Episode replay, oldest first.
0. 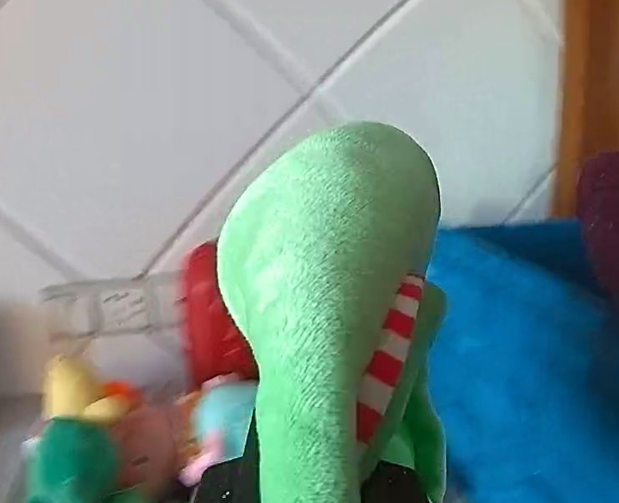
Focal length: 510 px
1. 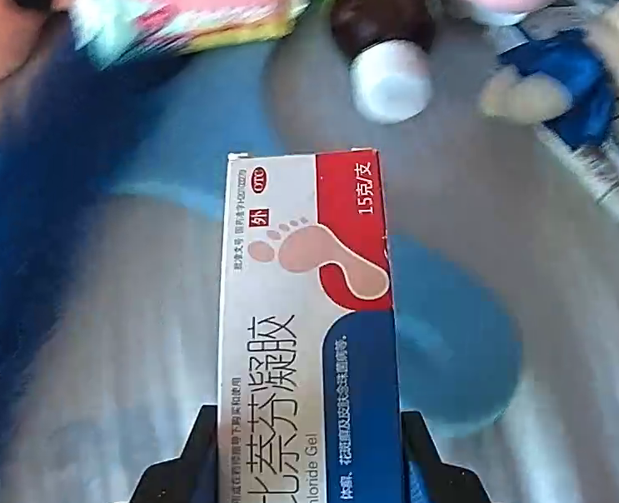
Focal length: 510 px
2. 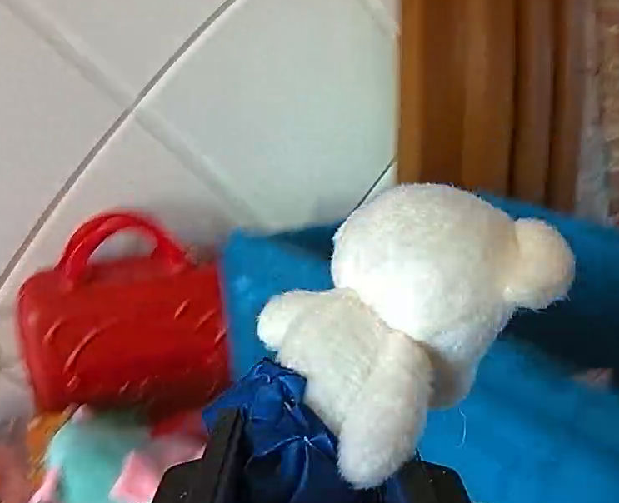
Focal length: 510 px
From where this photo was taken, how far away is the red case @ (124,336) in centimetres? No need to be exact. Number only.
56
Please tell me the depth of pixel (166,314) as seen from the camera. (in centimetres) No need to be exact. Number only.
58
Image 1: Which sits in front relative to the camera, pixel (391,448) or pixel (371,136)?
pixel (391,448)
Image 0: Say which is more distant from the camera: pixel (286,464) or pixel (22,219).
pixel (22,219)
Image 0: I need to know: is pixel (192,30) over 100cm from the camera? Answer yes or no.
no
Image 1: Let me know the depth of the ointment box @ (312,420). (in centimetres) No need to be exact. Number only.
10
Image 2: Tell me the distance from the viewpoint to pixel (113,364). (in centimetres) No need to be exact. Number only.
56
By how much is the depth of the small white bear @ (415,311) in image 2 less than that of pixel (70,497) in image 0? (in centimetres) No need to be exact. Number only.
30
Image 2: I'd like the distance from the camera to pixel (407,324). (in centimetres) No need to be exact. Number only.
10
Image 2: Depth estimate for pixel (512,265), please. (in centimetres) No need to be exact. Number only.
10
